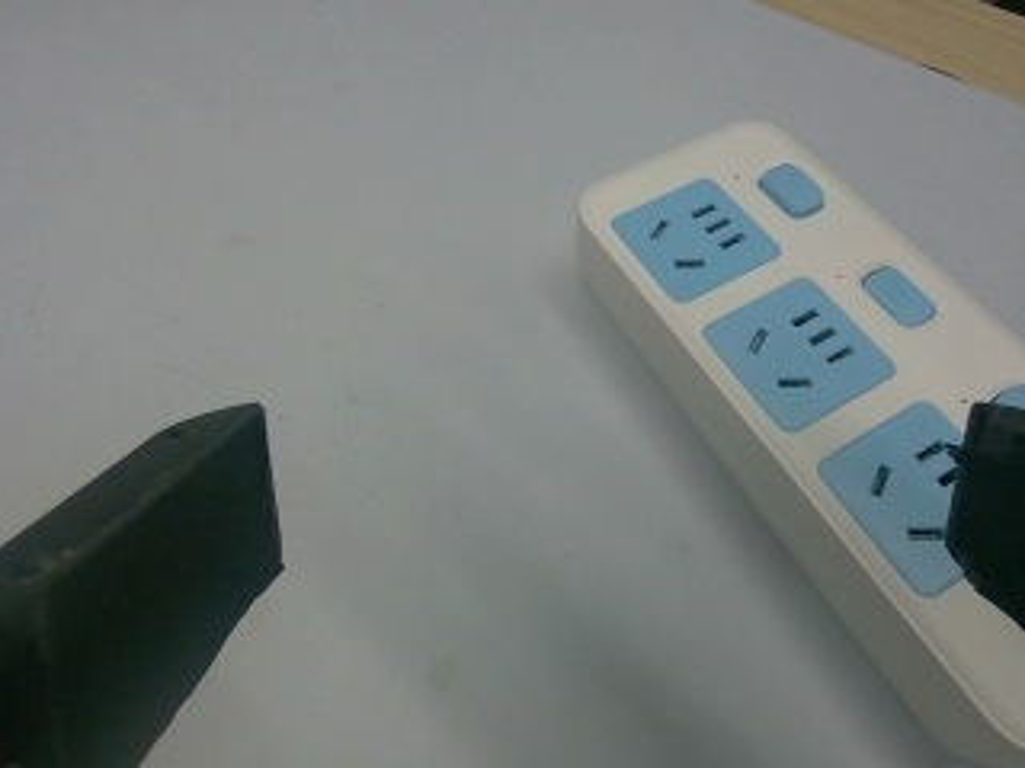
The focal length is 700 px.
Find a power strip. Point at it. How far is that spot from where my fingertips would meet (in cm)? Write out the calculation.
Where the fingertips would meet: pixel (604, 436), depth ≈ 11.2 cm
Power strip: pixel (828, 356), depth ≈ 16.5 cm
Forward = object depth − fingertip depth = 16.5 − 11.2 = 5.3 cm
Right of the fingertips ≈ 5.7 cm
Down from the fingertips ≈ -1.5 cm
Total distance = √(forward² + right² + down²) = √(5.3² + 5.7² + (-1.5)²) = 7.9 cm
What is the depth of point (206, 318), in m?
0.214
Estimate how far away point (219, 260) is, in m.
0.226
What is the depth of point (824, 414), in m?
0.157
